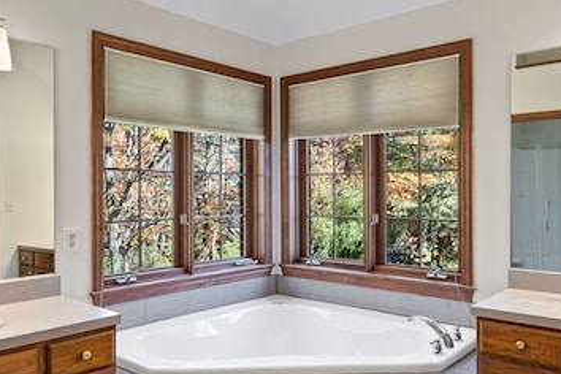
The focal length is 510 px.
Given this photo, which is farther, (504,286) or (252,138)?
(252,138)

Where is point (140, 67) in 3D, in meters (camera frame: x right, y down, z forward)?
(-0.83, -0.71, 3.02)

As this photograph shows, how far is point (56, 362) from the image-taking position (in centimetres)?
197

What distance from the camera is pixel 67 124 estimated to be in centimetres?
267

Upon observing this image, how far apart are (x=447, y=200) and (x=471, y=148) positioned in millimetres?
375

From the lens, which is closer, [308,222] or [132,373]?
[132,373]

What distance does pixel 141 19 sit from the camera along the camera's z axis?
304cm

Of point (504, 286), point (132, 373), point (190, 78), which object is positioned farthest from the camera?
point (190, 78)

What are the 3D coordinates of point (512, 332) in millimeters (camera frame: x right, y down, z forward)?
(1026, 643, 2218)

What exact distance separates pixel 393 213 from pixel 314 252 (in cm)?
72

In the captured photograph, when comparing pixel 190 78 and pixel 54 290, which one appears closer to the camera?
pixel 54 290

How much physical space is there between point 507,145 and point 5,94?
102 inches

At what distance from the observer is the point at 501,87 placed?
285 cm

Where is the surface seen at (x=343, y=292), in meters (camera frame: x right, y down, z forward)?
(0.43, 0.73, 3.44)

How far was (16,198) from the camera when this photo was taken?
244 centimetres

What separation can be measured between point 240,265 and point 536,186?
1999 millimetres

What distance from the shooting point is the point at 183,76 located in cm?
325

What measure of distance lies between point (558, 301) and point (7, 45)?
113 inches

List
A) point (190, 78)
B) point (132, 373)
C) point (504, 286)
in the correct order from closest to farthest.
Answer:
point (132, 373), point (504, 286), point (190, 78)

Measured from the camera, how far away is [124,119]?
292 centimetres

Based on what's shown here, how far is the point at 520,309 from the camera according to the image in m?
2.24

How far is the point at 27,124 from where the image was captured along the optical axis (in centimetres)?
249

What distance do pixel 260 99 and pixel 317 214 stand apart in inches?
37.9
